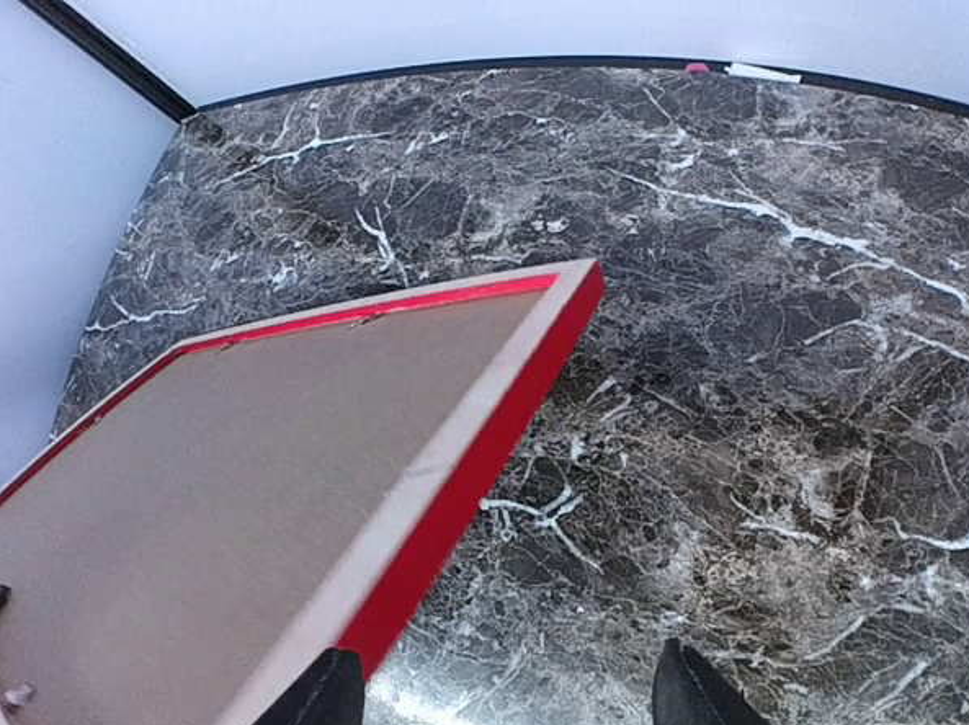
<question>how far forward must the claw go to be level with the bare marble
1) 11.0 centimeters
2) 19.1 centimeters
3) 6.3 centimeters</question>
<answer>2</answer>
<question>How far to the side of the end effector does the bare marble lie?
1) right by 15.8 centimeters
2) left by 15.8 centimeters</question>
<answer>1</answer>
